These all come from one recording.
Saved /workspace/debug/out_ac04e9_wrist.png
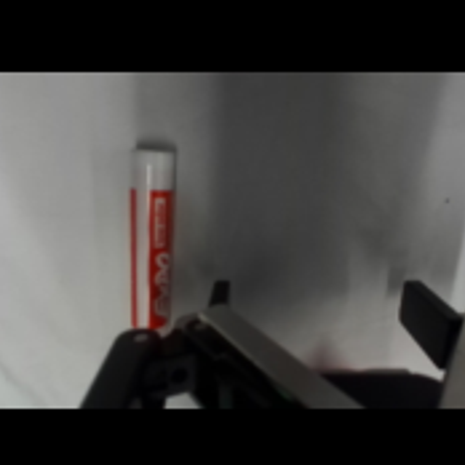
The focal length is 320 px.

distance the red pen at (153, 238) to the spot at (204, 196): 3.2 centimetres.
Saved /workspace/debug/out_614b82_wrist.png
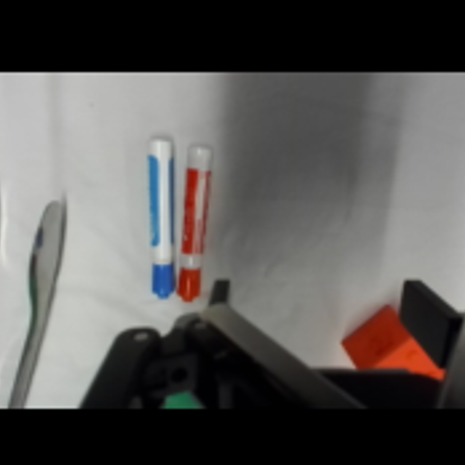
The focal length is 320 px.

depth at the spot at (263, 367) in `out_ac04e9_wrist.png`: 8.1 centimetres.
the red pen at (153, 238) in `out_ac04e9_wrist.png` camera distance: 14.2 centimetres.
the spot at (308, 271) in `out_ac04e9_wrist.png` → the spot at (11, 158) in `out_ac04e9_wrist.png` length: 14.7 centimetres.
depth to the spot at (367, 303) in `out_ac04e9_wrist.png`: 16.9 centimetres.
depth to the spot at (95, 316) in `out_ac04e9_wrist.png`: 16.7 centimetres.
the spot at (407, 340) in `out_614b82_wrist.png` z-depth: 23.3 centimetres.
